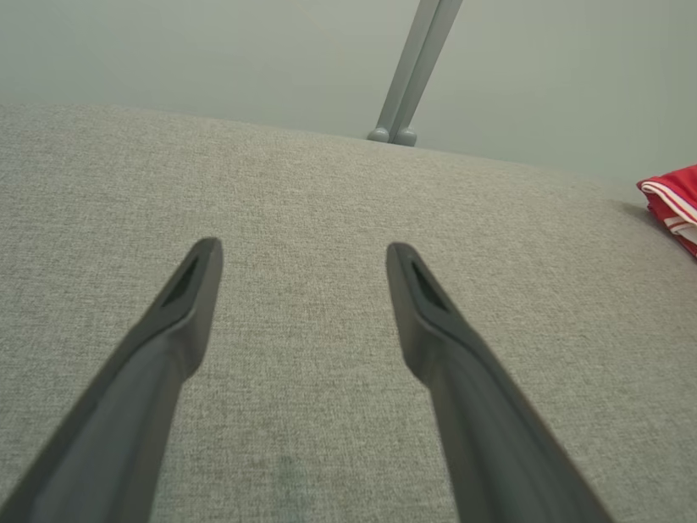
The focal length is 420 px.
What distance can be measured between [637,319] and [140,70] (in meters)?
0.646

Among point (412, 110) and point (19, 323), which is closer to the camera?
point (19, 323)

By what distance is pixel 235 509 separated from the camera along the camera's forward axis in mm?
147

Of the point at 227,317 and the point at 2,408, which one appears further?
the point at 227,317

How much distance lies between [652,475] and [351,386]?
147 millimetres

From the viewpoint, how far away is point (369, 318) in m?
0.224

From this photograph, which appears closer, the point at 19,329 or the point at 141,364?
the point at 141,364

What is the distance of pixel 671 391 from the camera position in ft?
0.833

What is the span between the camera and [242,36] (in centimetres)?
56.8

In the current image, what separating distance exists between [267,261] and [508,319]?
143 mm

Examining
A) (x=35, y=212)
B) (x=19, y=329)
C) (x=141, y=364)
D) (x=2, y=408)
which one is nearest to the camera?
(x=141, y=364)

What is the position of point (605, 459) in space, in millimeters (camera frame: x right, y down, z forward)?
(118, 91, 210)

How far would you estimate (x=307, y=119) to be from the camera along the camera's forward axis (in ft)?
2.246

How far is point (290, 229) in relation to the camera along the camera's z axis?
255mm

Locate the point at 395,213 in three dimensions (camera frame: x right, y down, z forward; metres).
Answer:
(0.032, -0.035, 0.300)

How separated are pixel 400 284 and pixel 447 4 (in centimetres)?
66.7

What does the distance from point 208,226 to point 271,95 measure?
0.475 metres

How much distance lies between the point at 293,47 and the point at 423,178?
1.228 feet

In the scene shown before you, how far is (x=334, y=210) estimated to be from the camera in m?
0.283

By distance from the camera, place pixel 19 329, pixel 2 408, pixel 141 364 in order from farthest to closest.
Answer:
pixel 19 329 > pixel 2 408 > pixel 141 364

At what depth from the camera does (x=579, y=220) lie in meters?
0.380

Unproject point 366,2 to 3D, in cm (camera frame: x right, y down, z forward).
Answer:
(2.7, -37.6, 58.2)

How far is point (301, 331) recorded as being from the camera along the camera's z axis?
20.5cm
